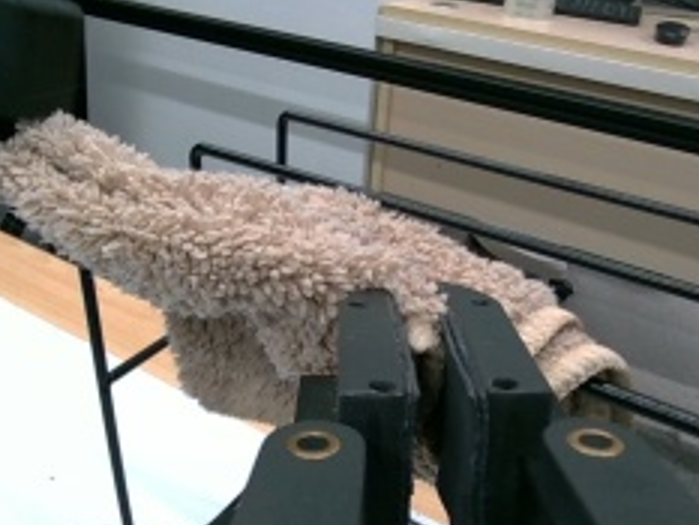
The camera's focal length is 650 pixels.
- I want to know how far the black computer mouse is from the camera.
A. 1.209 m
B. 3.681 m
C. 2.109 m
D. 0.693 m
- A
